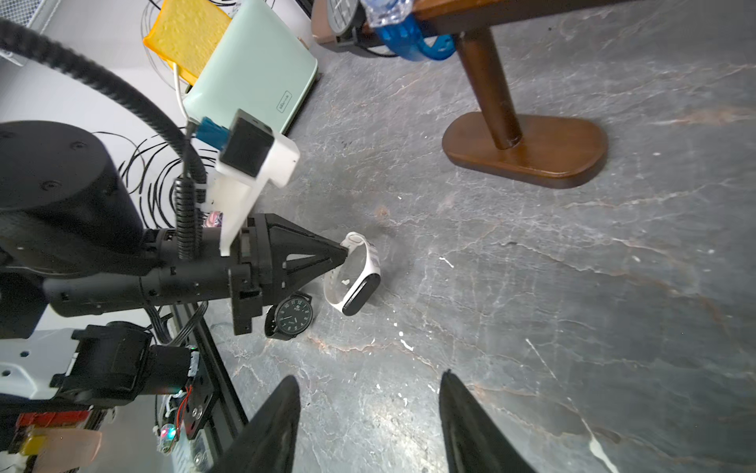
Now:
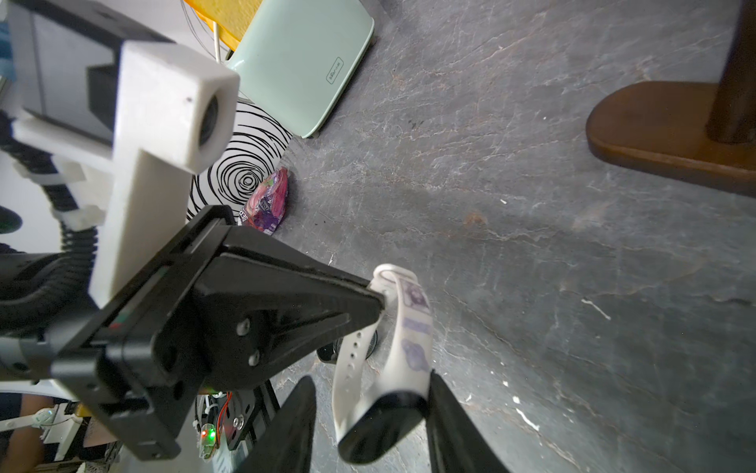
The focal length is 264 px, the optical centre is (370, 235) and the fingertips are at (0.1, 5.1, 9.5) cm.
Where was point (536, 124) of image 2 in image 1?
[421, 141]
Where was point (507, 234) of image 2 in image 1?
[400, 220]
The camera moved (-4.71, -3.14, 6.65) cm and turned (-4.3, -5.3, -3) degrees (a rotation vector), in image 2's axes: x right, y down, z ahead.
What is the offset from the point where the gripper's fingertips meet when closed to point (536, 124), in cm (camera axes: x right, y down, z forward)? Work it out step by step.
In image 1: (421, 141)
Lens distortion: small
Corrected for the turn = (421, 141) rotated by (4.3, 5.3, 3) degrees = (455, 119)
Shift in x = 455 - 536 = -81 px
Pixels from centre = 455 - 370 = 85 px
Depth = (focal length · move right - pixels from centre · move ahead) / shift = (264 · (-4.71) - 85 · 6.65) / (-81) = (-1243.44 - 565.25) / (-81) = -1808.69 / (-81) = 22.3 cm
Right of the camera ≈ 14.1 cm
Down from the camera ≈ -8.7 cm
From the fingertips = (right, down, depth) - fingertips = (14.1, -8.7, 22.3) - (0.1, 5.1, 9.5) = (14.0, -13.8, 12.8) cm
Between the fingers? no
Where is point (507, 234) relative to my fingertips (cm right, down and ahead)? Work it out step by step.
In image 1: (400, 220)
Lens distortion: small
Corrected for the turn = (400, 220) rotated by (4.3, 5.3, 3) degrees = (427, 202)
Shift in x = 427 - 507 = -80 px
Pixels from centre = 427 - 370 = 57 px
Depth = (focal length · move right - pixels from centre · move ahead) / shift = (264 · (-4.71) - 57 · 6.65) / (-80) = (-1243.44 - 379.05) / (-80) = -1622.49 / (-80) = 20.3 cm
Right of the camera = (x - centre x) · depth / focal length = (507 - 370) · 20.3 / 264 = 10.5 cm
Down from the camera = (y - centre y) · depth / focal length = (234 - 235) · 20.3 / 264 = -0.1 cm
From the fingertips = (right, down, depth) - fingertips = (10.5, -0.1, 20.3) - (0.1, 5.1, 9.5) = (10.4, -5.2, 10.8) cm
Between the fingers? no
